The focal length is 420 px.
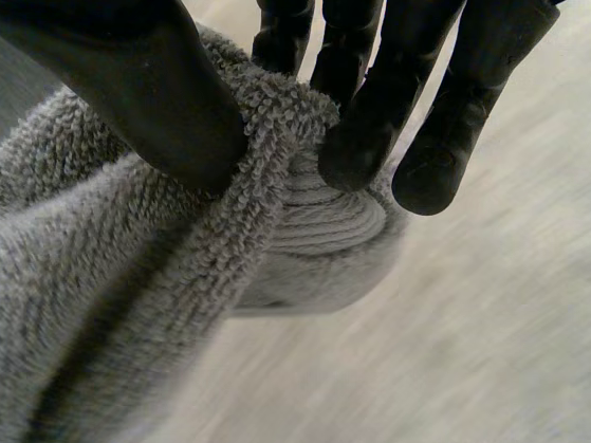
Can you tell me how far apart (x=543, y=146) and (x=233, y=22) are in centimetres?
52.4

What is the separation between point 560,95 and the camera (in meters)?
0.539

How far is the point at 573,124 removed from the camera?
525 millimetres

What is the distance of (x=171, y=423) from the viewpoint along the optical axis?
56.8cm

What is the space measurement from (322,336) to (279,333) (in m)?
0.060

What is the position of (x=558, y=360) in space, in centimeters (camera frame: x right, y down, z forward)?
(29.0, 15.3, 45.8)

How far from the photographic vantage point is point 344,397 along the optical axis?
513 mm

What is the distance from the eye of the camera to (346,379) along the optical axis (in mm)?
519

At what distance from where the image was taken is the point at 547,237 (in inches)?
19.59

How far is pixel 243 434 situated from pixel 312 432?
0.092 metres

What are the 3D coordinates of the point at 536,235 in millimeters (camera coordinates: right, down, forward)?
(291, 17, 502)

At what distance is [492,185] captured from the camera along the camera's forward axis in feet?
1.755

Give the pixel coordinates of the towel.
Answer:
(86, 283)

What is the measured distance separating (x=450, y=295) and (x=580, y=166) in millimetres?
225

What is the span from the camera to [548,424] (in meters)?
0.444
